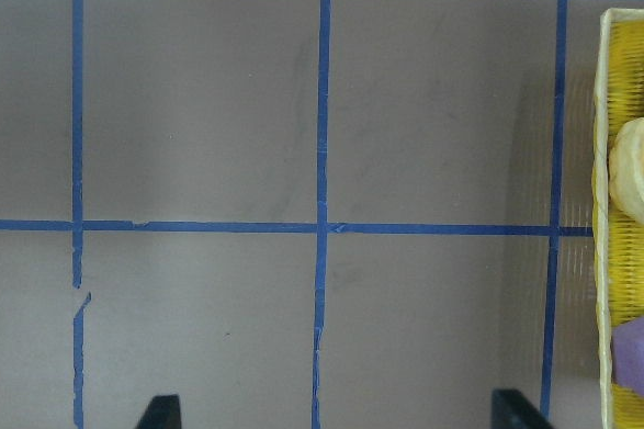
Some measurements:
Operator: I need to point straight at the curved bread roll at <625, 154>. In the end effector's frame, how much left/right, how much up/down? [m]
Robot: Right: 0.290 m and up: 0.087 m.
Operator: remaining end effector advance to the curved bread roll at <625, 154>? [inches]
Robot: Roughly 12.7 in.
